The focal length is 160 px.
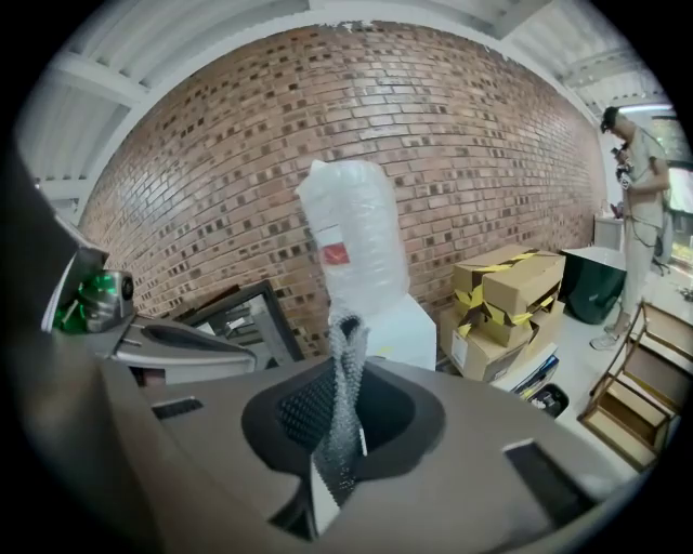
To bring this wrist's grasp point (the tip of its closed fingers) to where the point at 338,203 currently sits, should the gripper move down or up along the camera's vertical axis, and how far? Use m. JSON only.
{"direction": "up", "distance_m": 0.217}

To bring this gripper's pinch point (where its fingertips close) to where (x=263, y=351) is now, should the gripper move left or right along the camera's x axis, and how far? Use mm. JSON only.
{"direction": "left", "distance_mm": 339}

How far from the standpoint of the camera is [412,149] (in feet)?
1.951

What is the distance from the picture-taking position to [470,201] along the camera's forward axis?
2.208 ft

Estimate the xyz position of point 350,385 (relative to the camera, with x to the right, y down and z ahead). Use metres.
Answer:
(0.002, 0.067, 0.087)

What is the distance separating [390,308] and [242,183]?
799 millimetres

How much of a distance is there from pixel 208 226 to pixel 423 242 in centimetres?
105.7

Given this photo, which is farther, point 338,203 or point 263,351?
point 263,351

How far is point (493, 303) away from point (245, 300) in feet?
2.730

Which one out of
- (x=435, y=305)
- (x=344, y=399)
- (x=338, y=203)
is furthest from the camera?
(x=435, y=305)

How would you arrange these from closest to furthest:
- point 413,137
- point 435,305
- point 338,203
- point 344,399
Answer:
1. point 344,399
2. point 338,203
3. point 413,137
4. point 435,305

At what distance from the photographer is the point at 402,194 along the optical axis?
65.7 cm

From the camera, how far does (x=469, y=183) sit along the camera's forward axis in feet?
2.112

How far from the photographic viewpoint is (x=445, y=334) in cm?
66.3

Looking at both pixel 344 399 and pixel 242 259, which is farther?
pixel 242 259

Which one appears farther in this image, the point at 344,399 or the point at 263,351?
the point at 263,351

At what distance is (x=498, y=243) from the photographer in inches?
29.52

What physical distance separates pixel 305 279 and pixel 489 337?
782 millimetres

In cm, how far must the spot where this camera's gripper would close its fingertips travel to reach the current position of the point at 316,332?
79.8

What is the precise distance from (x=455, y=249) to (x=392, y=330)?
602 mm

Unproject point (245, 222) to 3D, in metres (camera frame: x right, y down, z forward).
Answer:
(-0.467, -0.240, 0.655)

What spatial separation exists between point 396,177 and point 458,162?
34.9 centimetres

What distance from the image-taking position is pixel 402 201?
668mm

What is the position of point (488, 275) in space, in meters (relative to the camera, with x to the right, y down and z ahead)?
(0.449, 0.002, 0.425)

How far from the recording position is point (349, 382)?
0.286 ft

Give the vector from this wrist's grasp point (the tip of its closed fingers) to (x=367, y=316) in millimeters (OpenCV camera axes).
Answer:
(66, 71, 368)

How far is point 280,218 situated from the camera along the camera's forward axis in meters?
0.660
